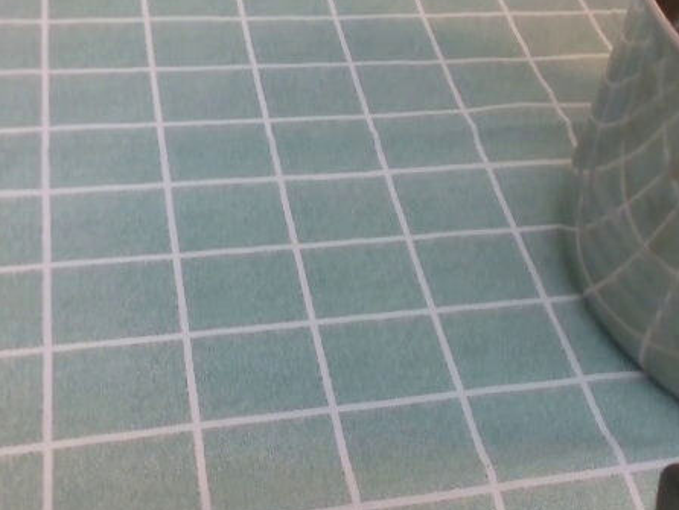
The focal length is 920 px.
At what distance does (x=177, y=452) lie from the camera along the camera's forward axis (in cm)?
31.8

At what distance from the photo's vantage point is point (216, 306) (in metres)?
0.365

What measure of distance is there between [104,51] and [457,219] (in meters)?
0.199

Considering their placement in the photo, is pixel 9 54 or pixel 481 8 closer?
pixel 9 54

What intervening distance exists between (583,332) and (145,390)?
175 millimetres

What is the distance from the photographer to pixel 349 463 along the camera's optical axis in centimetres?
32.1

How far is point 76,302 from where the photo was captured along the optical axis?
14.17 inches

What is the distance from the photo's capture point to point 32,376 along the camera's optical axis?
0.335 metres

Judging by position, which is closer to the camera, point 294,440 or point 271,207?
point 294,440

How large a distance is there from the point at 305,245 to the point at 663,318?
0.148 meters

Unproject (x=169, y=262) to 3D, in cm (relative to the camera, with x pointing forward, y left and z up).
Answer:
(37.9, 6.9, -0.3)

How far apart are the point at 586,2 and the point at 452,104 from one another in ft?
0.461

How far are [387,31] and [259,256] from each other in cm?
18.4

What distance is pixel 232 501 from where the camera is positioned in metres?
0.307

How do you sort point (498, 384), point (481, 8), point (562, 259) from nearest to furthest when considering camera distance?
point (498, 384)
point (562, 259)
point (481, 8)

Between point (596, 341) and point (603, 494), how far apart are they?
0.230 ft

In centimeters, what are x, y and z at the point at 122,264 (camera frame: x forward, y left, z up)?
(37.6, 8.7, -0.4)

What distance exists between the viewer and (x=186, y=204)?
40.3cm

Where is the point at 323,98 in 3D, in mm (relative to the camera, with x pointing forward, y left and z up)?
(463, 8, 78)

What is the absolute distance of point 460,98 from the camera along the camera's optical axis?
18.70 inches

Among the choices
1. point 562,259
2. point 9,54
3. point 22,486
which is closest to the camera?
point 22,486

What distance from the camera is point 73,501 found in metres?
0.303

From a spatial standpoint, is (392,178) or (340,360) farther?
(392,178)
